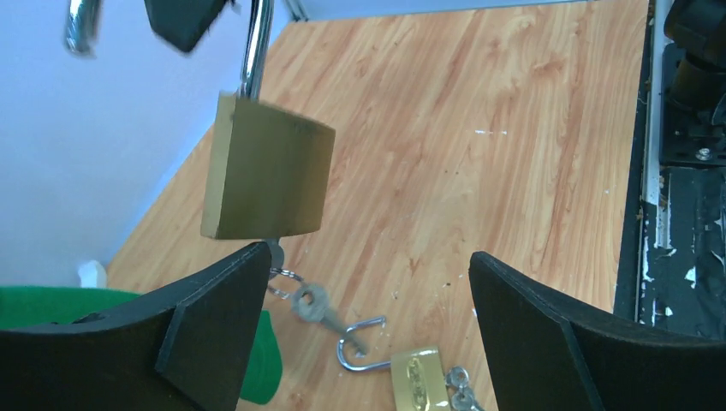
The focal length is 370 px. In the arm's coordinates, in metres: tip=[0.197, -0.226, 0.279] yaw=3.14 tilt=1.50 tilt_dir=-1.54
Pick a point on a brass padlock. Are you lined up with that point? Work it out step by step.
Brass padlock: pixel (270, 145)
Where the gripper would land if lowered straight down: (462, 380)
Offset right in the image ≈ -0.023 m
Offset up in the image ≈ 0.028 m
Image right, in the arm's axes = (cos(yaw), sin(yaw)) = (cos(3.14), sin(3.14)) = (-1.000, 0.002)
Image up, in the arm's axes = (-sin(yaw), cos(yaw)) = (-0.002, -1.000)
Move = offset right × image right + offset up × image up = -0.023 × (-1.000, 0.002) + 0.028 × (-0.002, -1.000) = (0.023, -0.028) m
New position = tip + move = (0.197, -0.226) + (0.023, -0.028) = (0.220, -0.254) m
Distance to move = √(0.023² + (-0.028)²) = 0.036 m
Lined up (within 0.02 m)? 0.036 ≥ 0.02, so no
